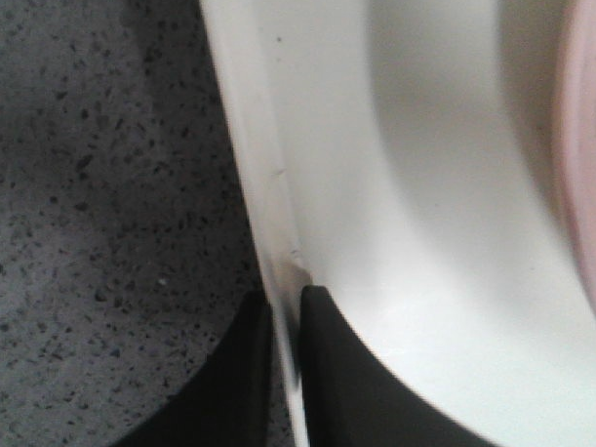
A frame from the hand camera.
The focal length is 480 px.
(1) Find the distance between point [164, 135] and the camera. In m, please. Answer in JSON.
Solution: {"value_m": 0.121}
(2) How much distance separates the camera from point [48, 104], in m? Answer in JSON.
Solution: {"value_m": 0.120}
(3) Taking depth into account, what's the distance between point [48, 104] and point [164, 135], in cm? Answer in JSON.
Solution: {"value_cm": 3.0}
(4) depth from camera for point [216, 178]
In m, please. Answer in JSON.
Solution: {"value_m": 0.124}
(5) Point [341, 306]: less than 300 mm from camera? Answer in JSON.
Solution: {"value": true}
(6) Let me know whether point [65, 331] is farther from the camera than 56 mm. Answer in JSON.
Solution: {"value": true}
